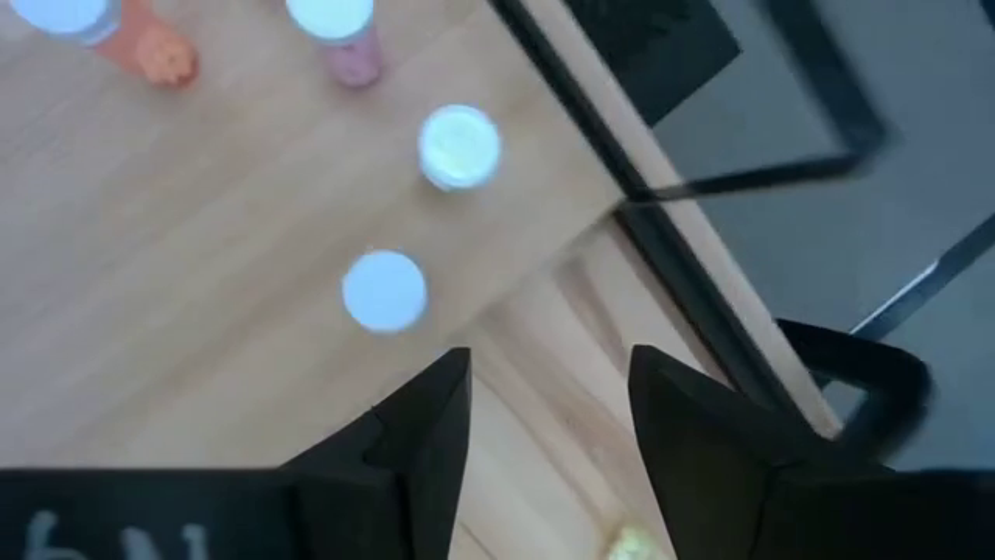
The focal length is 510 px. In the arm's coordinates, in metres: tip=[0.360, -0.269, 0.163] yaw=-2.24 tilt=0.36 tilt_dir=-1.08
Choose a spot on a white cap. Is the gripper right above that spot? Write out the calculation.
White cap: pixel (460, 137)
Spot straight below the gripper: (491, 312)
Gap right in the picture ≈ -0.017 m
Gap up in the picture ≈ 0.063 m
Picture right, in the arm's axes = (cos(yaw), sin(yaw)) = (cos(-2.24), sin(-2.24)) = (-0.620, -0.784)
Picture up, in the arm's axes = (-sin(yaw), cos(yaw)) = (0.784, -0.620)
Move = gap right × picture right + gap up × picture up = -0.017 × (-0.620, -0.784) + 0.063 × (0.784, -0.620) = (0.060, -0.026) m
Target = tip + move = (0.360, -0.269) + (0.060, -0.026) = (0.420, -0.295) m
Length of the move = √(0.060² + (-0.026)²) = 0.065 m
Lined up (within 0.02 m)? 0.065 ≥ 0.02, so no
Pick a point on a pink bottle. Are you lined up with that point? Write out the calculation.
Pink bottle: pixel (344, 41)
Spot straight below the gripper: (491, 312)
Gap right in the picture ≈ -0.054 m
Gap up in the picture ≈ 0.094 m
Picture right, in the arm's axes = (cos(yaw), sin(yaw)) = (cos(-2.24), sin(-2.24)) = (-0.620, -0.784)
Picture up, in the arm's axes = (-sin(yaw), cos(yaw)) = (0.784, -0.620)
Move = gap right × picture right + gap up × picture up = -0.054 × (-0.620, -0.784) + 0.094 × (0.784, -0.620) = (0.107, -0.016) m
Target = tip + move = (0.360, -0.269) + (0.107, -0.016) = (0.467, -0.285) m
Length of the move = √(0.107² + (-0.016)²) = 0.108 m
Lined up (within 0.02 m)? 0.108 ≥ 0.02, so no
